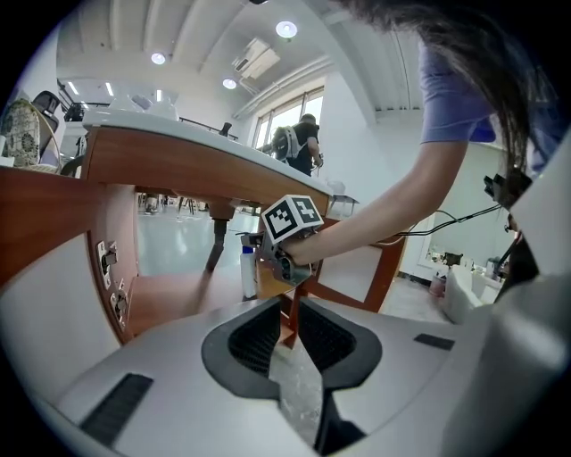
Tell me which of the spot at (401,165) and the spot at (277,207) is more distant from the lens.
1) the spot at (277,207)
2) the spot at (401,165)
2

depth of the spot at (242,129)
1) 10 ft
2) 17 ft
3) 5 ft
2

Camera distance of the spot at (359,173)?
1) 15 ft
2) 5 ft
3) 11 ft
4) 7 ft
4

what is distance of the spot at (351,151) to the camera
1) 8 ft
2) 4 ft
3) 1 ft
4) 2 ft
1

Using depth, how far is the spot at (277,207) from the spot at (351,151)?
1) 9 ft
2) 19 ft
1

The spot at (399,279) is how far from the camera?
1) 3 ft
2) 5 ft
2

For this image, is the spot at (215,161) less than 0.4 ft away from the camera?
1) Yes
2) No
2

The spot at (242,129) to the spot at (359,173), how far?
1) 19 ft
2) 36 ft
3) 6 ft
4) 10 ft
1

